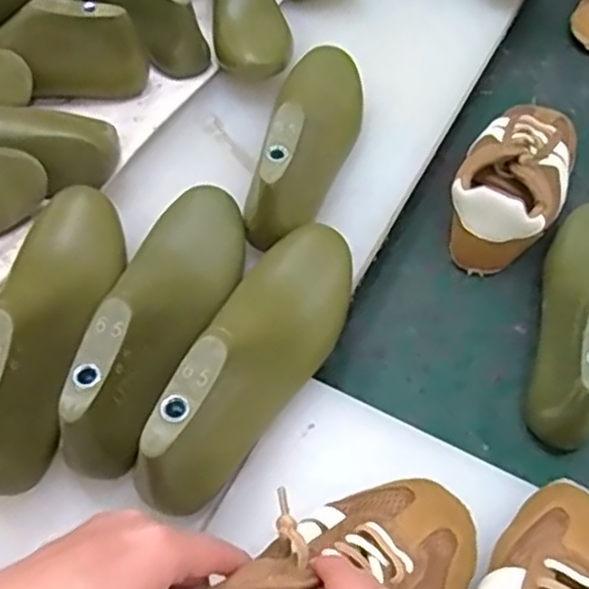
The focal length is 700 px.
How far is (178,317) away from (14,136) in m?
0.21

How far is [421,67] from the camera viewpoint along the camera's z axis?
723mm

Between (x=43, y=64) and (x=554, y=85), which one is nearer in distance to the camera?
(x=43, y=64)

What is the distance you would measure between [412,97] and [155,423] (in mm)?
443

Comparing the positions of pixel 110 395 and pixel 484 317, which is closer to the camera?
pixel 110 395

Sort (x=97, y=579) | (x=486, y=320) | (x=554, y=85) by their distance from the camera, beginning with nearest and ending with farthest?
(x=97, y=579) → (x=486, y=320) → (x=554, y=85)

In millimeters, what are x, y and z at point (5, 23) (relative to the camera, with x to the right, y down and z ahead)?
(-256, -240, 622)

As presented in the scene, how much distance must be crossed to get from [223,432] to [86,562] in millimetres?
150

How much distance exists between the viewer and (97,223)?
0.54m

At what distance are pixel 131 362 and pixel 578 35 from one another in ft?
2.24

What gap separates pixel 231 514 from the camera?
17.73 inches

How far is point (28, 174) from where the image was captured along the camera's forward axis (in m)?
0.55

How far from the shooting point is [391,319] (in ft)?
1.96

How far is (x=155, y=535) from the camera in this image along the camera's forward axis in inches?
11.76

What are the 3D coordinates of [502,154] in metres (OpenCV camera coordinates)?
(0.189, -0.127, 0.638)

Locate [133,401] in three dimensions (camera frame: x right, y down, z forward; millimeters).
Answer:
(-101, 68, 443)

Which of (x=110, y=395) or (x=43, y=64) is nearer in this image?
(x=110, y=395)

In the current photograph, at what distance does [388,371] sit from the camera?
569 mm

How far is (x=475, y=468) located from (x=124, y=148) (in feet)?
1.34

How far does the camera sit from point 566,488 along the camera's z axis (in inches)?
17.54

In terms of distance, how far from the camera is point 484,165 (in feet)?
2.09

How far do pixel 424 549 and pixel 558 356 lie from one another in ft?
0.68

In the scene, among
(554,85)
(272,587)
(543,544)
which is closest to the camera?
(272,587)
